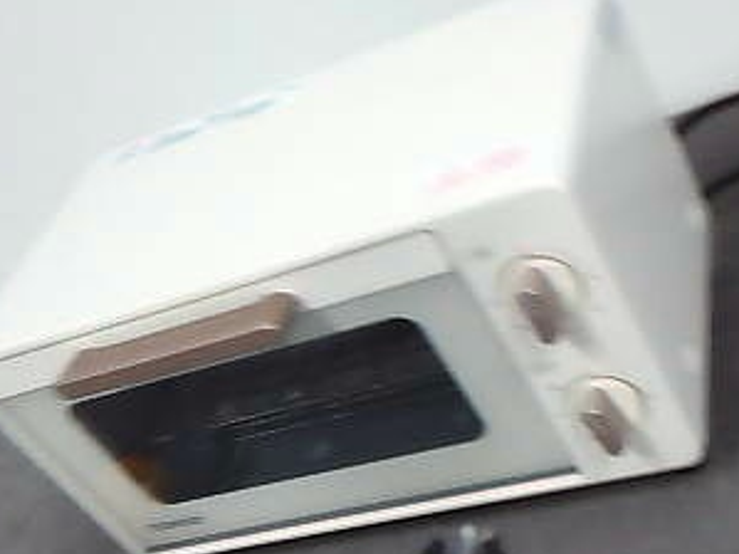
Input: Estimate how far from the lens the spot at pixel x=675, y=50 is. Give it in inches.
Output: 32.5 in.
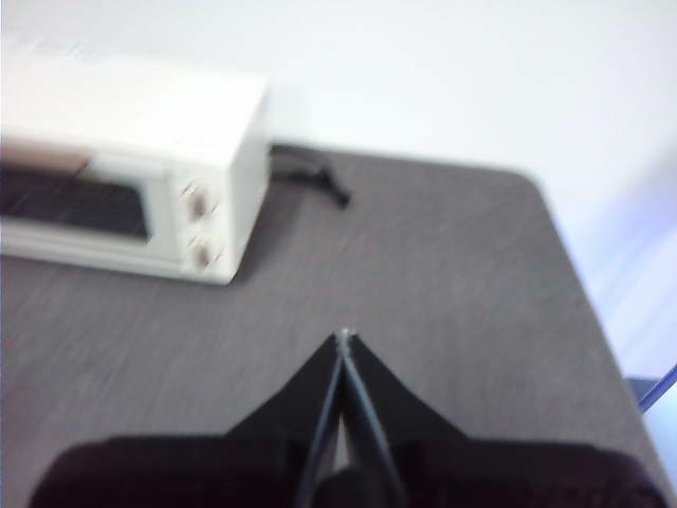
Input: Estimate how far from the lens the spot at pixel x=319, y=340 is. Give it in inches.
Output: 23.5 in.
